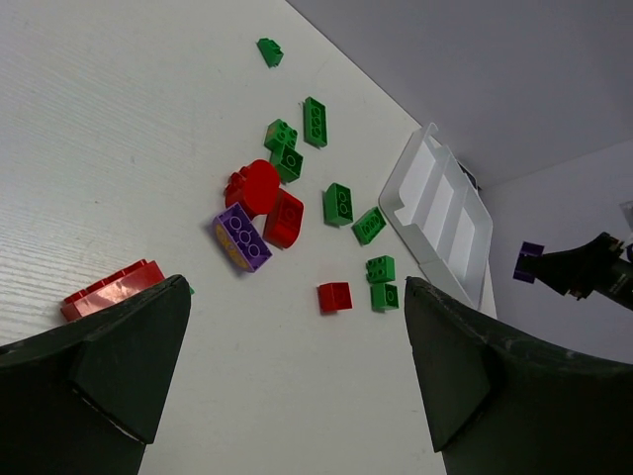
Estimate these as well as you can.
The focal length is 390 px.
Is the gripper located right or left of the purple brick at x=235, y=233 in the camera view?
right
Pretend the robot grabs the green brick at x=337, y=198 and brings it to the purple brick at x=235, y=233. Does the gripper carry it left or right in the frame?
left
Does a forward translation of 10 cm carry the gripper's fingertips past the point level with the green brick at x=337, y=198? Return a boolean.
false
